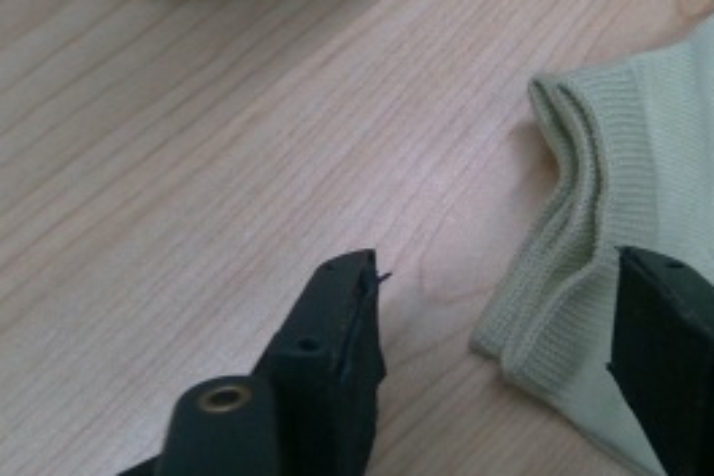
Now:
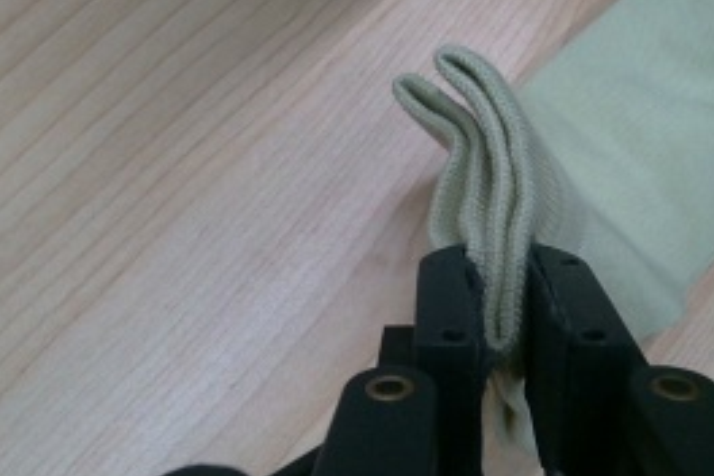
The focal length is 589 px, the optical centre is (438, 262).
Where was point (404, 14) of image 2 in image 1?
[356, 58]
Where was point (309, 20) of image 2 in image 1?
[233, 62]
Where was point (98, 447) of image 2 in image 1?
out of view
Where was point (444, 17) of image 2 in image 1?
[409, 63]
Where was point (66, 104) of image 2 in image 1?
out of view
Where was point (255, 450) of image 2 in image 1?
out of view
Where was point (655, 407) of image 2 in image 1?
on the gripper
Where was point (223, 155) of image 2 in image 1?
[97, 234]
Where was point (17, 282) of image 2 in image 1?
out of view
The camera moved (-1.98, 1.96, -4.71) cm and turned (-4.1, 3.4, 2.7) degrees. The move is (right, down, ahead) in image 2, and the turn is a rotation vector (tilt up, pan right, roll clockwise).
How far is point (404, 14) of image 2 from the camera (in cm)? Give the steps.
In image 1: (356, 58)
Lens distortion: small
Corrected for the turn = (356, 58) rotated by (4.1, -3.4, -2.7) degrees = (306, 12)
Disparity in x = 306 - 404 = -98 px
Pixels from centre = 306 - 438 = -132 px
Depth = (focal length * move right - pixels from centre * move ahead) / disparity = (589 * (-1.98) - (-132) * (-4.71)) / (-98) = (-1166.22 - 621.72) / (-98) = -1787.94 / (-98) = 18.2 cm
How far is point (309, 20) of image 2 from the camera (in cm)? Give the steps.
In image 1: (233, 62)
Lens distortion: small
Corrected for the turn = (233, 62) rotated by (4.1, -3.4, -2.7) degrees = (176, 20)
Disparity in x = 176 - 309 = -133 px
Pixels from centre = 176 - 438 = -262 px
Depth = (focal length * move right - pixels from centre * move ahead) / disparity = (589 * (-1.98) - (-262) * (-4.71)) / (-133) = (-1166.22 - 1234.02) / (-133) = -2400.24 / (-133) = 18.0 cm
